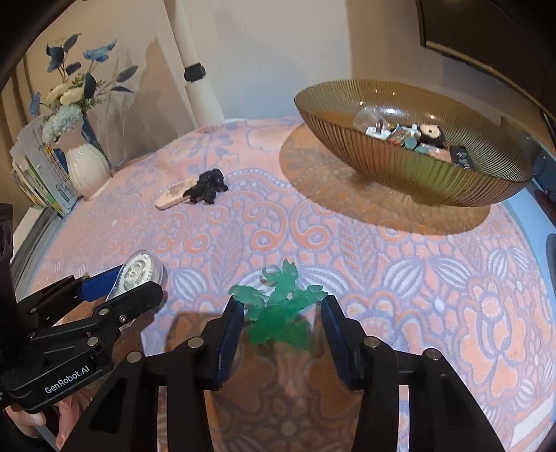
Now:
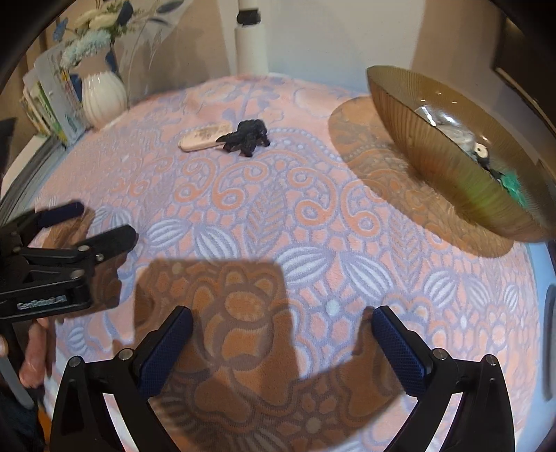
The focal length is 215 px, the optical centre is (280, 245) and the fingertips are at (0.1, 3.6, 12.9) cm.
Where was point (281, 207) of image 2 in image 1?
[239, 241]
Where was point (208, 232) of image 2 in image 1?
[183, 274]
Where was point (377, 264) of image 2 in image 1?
[329, 271]
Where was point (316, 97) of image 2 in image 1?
[267, 132]
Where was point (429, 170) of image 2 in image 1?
[374, 172]
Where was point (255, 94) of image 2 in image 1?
[213, 144]
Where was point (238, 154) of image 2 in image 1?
[202, 203]
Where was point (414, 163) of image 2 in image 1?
[359, 169]
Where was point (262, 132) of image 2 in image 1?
[219, 180]
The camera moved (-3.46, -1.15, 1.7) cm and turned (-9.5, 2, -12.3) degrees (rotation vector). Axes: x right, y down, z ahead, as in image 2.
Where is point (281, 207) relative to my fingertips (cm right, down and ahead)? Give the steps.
In image 1: (239, 241)
Lens distortion: small
Corrected for the turn = (239, 241) rotated by (9.5, -2, 12.3) degrees = (236, 195)
Disparity in x = 236 - 281 = -45 px
Pixels from centre = 236 - 280 = -44 px
Depth = (focal length × move right - pixels from centre × move ahead) / disparity = (215 × (-3.46) - (-44) × 1.7) / (-45) = (-743.9 - (-74.8)) / (-45) = -669.1 / (-45) = 14.9 cm
Right of the camera = (x - centre x) × depth / focal length = (281 - 280) × 14.9 / 215 = 0.1 cm
Down from the camera = (y - centre y) × depth / focal length = (207 - 245) × 14.9 / 215 = -2.6 cm
From the fingertips = (right, down, depth) - fingertips = (0.1, -2.6, 14.9) - (0.1, 3.6, 12.9) = (0.0, -6.2, 2.0) cm
Between the fingers? no
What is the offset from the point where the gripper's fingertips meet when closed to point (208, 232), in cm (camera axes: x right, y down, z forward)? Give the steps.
In image 1: (183, 274)
Lens distortion: too large to triangulate
Estimated depth ≈ 13.7 cm
Right of the camera ≈ -4.8 cm
Down from the camera ≈ -0.9 cm
From the fingertips = (right, down, depth) - fingertips = (-4.8, -0.9, 13.7) - (0.1, 3.6, 12.9) = (-4.9, -4.5, 0.8) cm
Between the fingers? no
